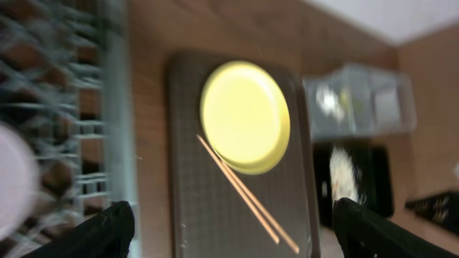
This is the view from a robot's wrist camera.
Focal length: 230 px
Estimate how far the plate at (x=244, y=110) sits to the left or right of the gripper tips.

Just about 2.4 cm to the right.

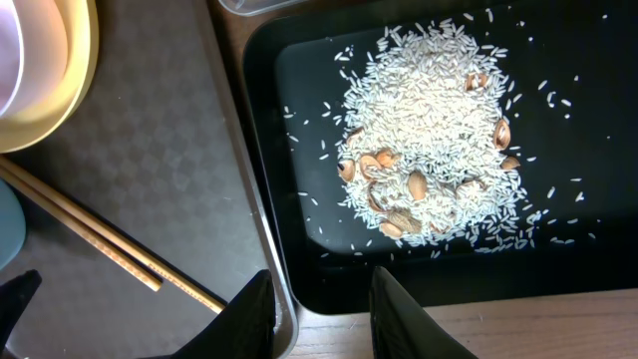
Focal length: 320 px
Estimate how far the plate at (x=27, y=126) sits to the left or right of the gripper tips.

Just about 21.0 cm to the left.

